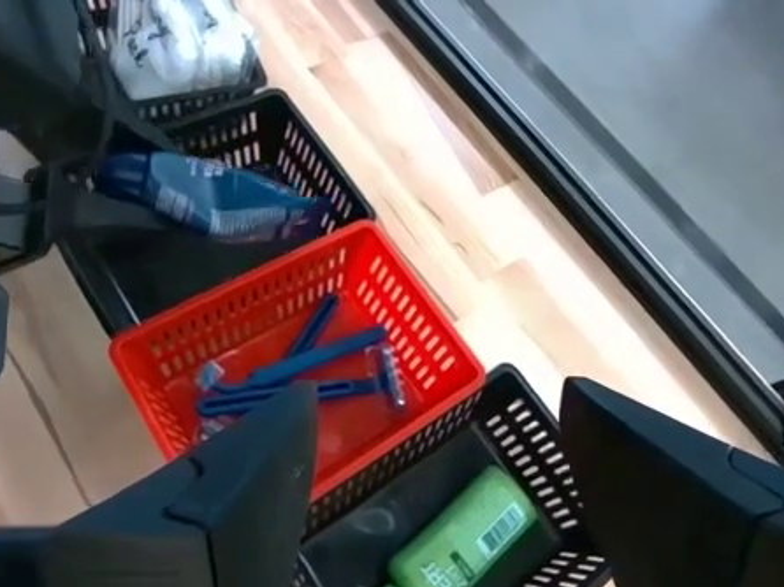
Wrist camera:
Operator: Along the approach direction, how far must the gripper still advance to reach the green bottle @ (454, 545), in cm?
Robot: 13.3 centimetres
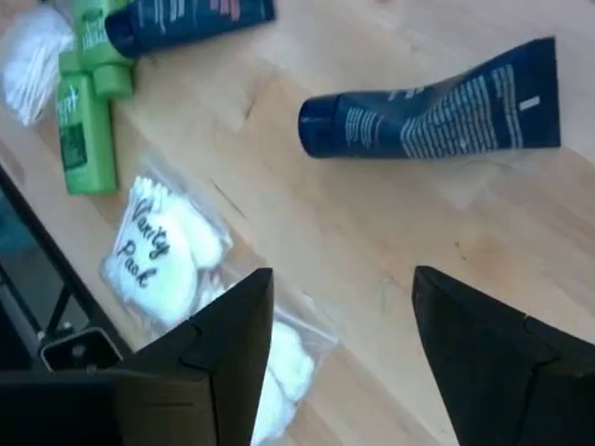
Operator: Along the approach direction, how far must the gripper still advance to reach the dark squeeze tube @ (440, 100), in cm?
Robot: 5.7 centimetres
